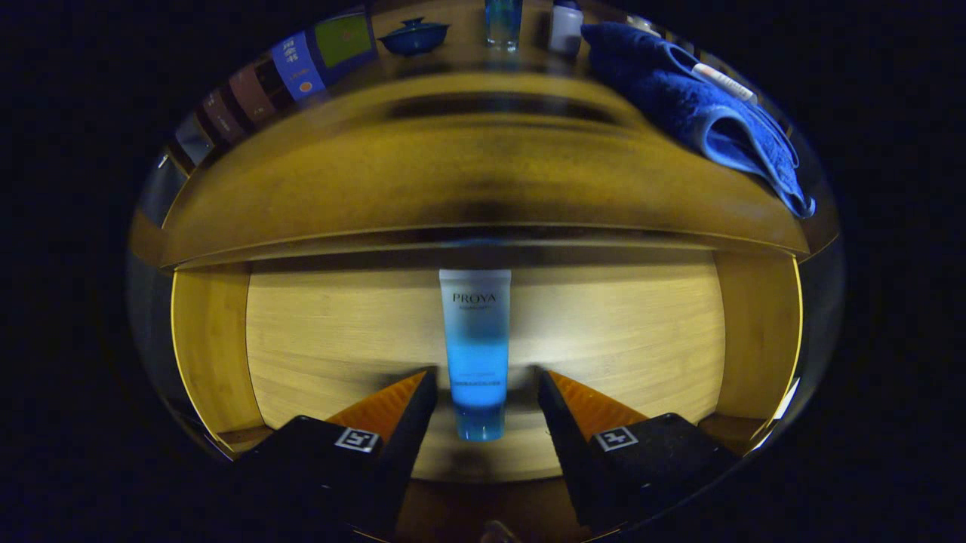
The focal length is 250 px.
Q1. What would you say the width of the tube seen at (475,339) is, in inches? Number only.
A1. 1.4

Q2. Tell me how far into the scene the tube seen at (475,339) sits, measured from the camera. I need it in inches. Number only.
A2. 5.2

